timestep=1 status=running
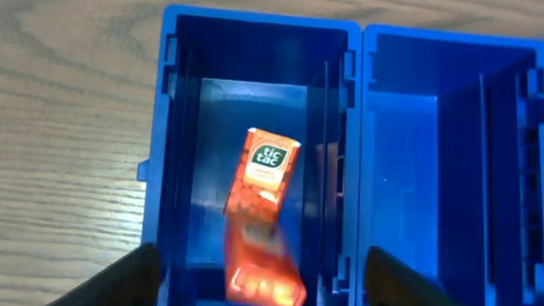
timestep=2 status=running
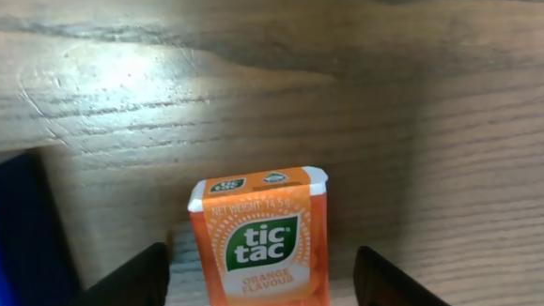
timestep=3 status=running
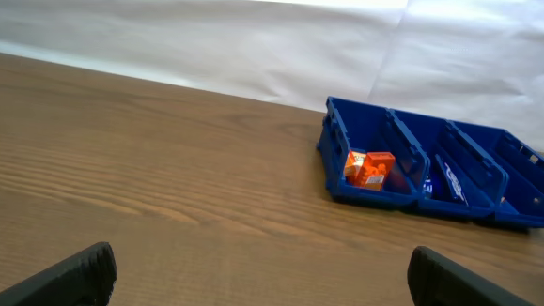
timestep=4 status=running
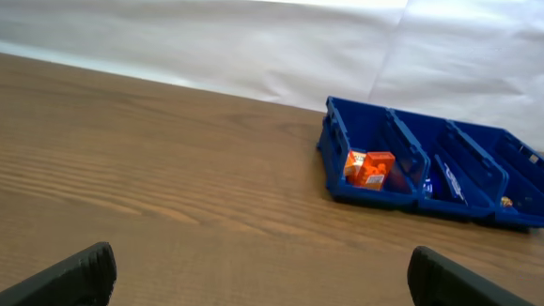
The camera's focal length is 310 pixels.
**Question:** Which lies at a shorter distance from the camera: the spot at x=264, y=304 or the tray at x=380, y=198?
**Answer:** The nearer one is the spot at x=264, y=304.

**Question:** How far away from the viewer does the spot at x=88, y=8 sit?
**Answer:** Roughly 20.7 in.

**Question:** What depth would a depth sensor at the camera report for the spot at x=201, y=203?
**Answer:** Somewhere near 13.6 in.

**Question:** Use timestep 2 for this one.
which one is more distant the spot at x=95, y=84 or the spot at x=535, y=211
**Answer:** The spot at x=535, y=211 sits farther back.

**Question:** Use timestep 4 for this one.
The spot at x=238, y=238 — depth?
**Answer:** The depth is 12.4 in.

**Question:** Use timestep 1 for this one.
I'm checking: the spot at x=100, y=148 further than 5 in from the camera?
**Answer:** Yes

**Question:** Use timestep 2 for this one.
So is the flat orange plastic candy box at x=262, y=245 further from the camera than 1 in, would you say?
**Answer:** Yes

